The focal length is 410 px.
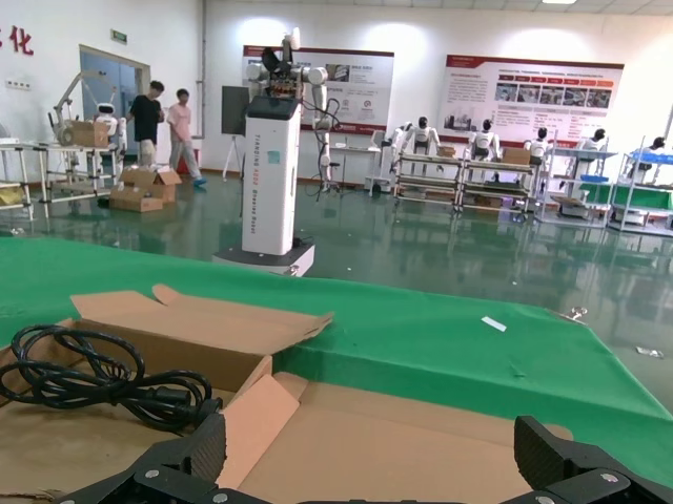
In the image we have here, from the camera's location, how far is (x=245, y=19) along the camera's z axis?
638.2cm

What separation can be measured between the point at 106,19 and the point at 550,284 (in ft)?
19.874

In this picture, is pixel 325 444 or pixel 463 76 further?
pixel 463 76

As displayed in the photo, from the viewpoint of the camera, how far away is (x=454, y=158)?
589.8 centimetres

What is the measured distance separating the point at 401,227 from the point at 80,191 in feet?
12.633

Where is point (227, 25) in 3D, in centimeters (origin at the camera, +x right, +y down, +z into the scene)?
(-175.4, -362.0, 644.9)

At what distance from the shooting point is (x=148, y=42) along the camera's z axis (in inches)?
230.60

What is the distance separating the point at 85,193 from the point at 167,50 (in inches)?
105.02

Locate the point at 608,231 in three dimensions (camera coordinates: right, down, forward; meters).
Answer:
(3.547, -0.304, 5.372)

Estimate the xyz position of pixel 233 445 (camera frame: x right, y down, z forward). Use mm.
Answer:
(-81, 149, 318)

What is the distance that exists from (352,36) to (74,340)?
6639 millimetres

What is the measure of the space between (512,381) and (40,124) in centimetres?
592.6

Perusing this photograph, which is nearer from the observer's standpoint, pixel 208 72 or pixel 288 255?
pixel 288 255

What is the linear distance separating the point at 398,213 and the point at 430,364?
4975mm

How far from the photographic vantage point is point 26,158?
454.6cm

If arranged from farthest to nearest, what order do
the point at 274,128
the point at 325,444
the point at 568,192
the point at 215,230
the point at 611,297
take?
1. the point at 568,192
2. the point at 215,230
3. the point at 611,297
4. the point at 274,128
5. the point at 325,444

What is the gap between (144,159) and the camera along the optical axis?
543.2 centimetres

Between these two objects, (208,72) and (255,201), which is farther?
(208,72)

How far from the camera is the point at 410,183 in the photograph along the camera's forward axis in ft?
19.742

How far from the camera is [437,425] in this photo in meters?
0.426

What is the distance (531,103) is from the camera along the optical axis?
236.30 inches

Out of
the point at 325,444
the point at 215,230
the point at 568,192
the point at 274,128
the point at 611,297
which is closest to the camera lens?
the point at 325,444

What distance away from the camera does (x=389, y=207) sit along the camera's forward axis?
18.727ft
